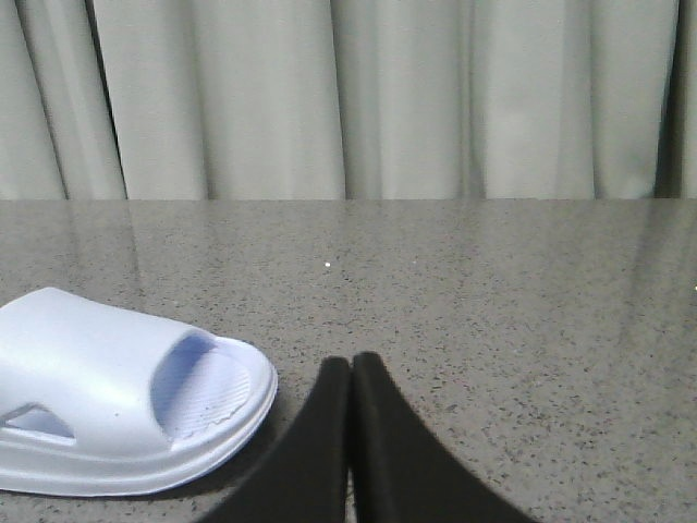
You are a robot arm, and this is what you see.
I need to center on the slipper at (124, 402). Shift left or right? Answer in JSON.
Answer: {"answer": "left"}
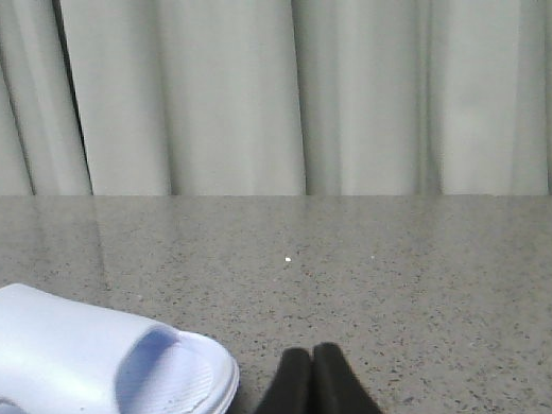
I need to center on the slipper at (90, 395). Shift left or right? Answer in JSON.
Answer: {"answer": "left"}
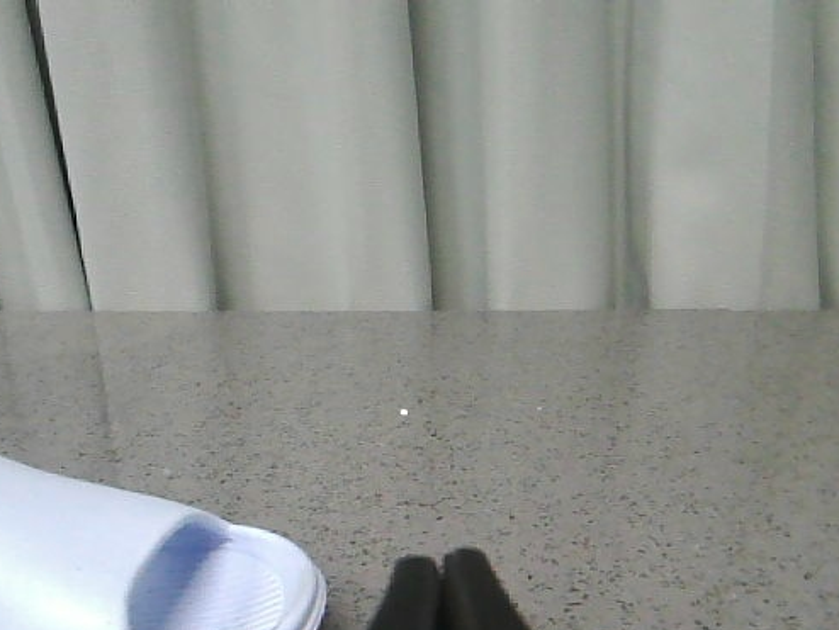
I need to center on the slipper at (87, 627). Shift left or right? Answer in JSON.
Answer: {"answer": "left"}
